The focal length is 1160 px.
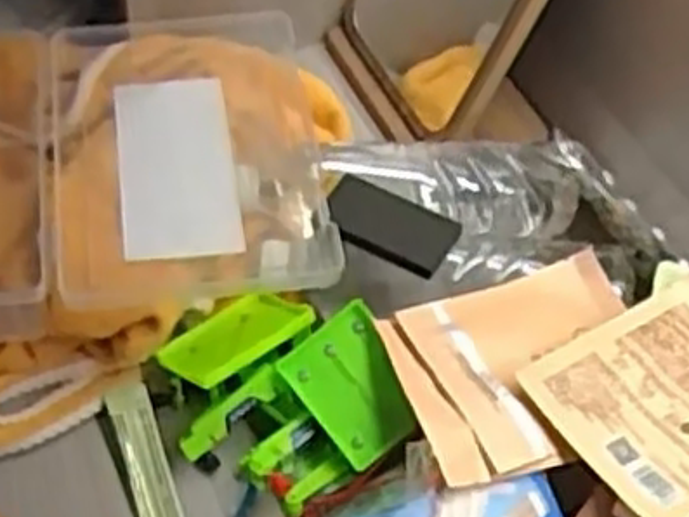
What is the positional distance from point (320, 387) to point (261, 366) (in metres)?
0.04

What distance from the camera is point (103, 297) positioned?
0.62 meters

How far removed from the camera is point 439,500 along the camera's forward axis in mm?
572

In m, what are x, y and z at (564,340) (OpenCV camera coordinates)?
(0.114, 0.043, 0.622)

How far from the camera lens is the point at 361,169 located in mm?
729

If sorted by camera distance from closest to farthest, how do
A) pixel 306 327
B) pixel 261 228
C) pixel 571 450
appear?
1. pixel 571 450
2. pixel 306 327
3. pixel 261 228

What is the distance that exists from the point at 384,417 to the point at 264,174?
18.6 centimetres

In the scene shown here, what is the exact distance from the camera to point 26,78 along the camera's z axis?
31.24 inches

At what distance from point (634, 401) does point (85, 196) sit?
33.6 centimetres

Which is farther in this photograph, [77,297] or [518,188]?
[518,188]

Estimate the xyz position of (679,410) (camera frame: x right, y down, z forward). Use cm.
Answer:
(16.5, 7.6, 59.9)

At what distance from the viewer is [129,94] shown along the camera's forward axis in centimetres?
76.0

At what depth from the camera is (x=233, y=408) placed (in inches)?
25.41

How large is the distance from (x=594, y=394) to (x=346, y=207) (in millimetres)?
188

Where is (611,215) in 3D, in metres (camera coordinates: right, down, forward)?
(0.146, -0.023, 0.664)

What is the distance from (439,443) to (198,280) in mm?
171

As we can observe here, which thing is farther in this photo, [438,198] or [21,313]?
[438,198]

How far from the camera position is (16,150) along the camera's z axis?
2.524 ft

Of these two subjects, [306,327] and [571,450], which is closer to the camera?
[571,450]

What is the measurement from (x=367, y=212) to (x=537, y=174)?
0.379ft

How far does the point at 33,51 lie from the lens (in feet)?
2.55

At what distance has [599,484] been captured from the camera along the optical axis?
1.938ft

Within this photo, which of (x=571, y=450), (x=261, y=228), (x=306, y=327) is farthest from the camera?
(x=261, y=228)
